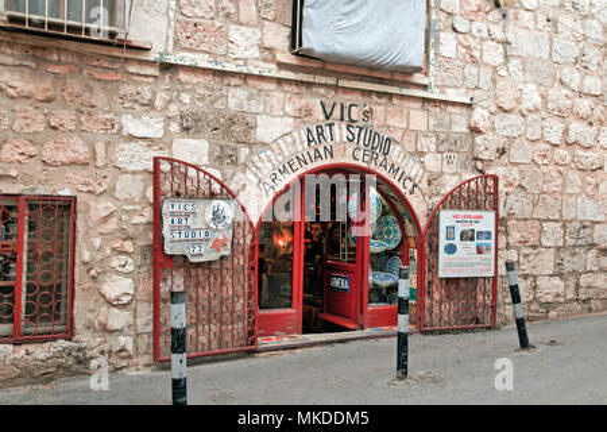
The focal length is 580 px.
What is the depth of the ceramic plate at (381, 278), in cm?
730.9
